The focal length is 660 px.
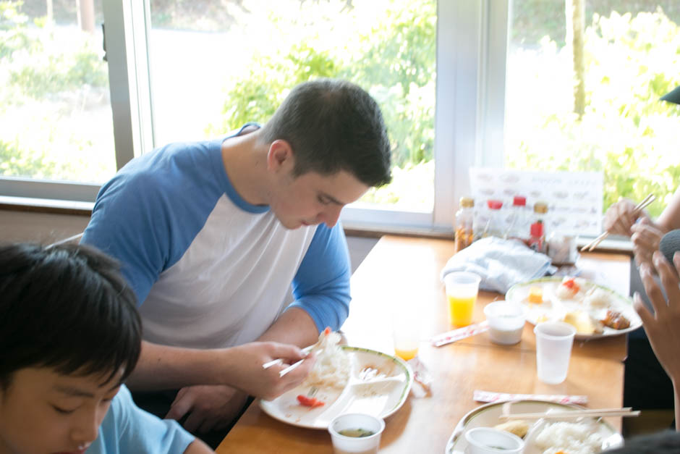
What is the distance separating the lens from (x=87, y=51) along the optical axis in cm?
276

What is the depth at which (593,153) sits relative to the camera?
7.48 feet

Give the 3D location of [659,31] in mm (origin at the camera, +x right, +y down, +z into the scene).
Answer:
(1037, -634, 2145)

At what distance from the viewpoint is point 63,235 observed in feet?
8.98

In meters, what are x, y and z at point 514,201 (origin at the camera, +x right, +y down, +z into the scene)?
(0.57, -0.08, 2.15)

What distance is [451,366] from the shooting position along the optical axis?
1391mm

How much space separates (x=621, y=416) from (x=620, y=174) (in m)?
1.33

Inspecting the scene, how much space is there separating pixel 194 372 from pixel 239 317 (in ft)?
0.94

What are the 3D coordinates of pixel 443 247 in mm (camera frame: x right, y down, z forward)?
(363, 71, 2311)

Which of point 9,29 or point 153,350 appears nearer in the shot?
point 153,350

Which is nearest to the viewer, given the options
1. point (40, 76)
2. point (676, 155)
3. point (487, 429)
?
point (487, 429)

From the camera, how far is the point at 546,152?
2.35 m

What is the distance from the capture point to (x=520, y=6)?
2264 millimetres

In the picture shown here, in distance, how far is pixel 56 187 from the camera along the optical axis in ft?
9.57

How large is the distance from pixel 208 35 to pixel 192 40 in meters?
0.07

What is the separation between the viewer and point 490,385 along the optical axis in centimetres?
130

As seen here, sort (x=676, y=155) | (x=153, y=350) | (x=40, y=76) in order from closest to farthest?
(x=153, y=350) → (x=676, y=155) → (x=40, y=76)

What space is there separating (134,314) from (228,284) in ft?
1.86

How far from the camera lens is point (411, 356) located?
4.66 feet

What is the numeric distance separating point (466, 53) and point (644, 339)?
1119mm

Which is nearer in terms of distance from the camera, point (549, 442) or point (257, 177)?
point (549, 442)

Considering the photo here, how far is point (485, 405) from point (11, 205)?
7.82ft

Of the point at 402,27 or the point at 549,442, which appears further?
the point at 402,27
